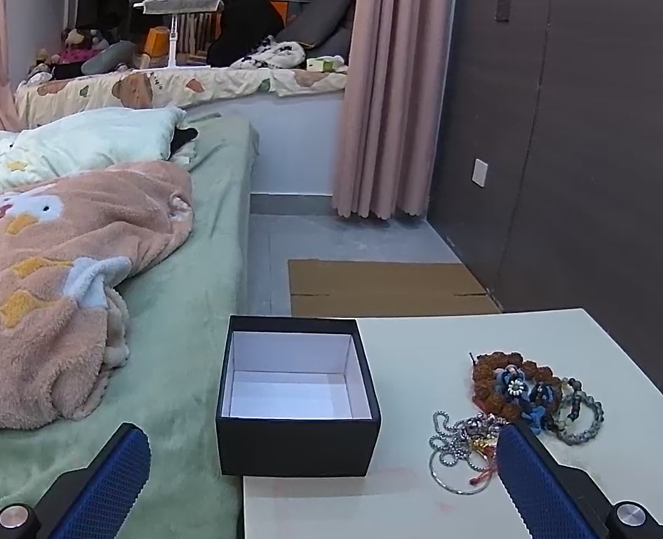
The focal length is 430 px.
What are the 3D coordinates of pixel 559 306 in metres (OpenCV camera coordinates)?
(0.625, 0.090, 1.064)

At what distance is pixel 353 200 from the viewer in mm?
1838

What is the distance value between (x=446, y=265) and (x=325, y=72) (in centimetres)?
95.2

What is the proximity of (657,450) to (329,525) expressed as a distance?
32.3 centimetres

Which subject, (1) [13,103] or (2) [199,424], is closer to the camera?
(2) [199,424]

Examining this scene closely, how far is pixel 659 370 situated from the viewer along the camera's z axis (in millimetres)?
692

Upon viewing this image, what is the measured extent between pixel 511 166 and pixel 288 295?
33.28 inches

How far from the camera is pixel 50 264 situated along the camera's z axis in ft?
1.199

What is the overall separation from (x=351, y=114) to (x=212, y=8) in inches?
31.33

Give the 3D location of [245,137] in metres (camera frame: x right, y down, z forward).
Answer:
(-0.278, -0.435, 1.347)

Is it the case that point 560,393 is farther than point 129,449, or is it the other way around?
point 560,393

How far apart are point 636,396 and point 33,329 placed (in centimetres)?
59.3

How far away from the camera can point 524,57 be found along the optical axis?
3.861 ft

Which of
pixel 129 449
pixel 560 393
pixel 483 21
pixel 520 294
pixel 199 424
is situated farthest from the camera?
pixel 483 21

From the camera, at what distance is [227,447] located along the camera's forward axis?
0.843ft

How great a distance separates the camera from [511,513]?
259 millimetres

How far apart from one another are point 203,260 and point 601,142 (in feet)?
3.118

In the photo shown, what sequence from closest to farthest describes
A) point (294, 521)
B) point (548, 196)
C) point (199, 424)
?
1. point (294, 521)
2. point (199, 424)
3. point (548, 196)

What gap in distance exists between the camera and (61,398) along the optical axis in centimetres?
29.5

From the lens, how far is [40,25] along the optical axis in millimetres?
1692

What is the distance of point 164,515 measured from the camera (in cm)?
23.9

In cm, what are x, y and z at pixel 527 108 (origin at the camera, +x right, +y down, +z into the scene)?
(61.5, -51.5, 119.3)

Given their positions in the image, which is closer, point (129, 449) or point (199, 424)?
point (129, 449)
